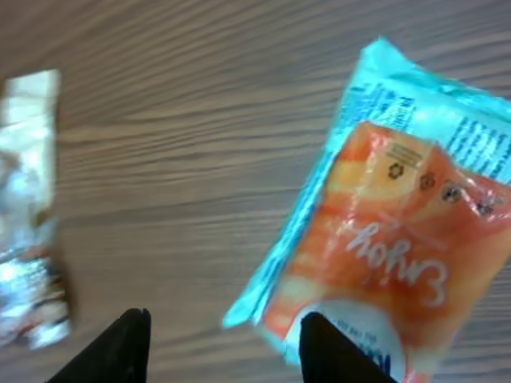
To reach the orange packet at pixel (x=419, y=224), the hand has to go right.
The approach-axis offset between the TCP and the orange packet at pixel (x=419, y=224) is 21 millimeters.
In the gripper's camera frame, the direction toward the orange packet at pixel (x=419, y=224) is up.
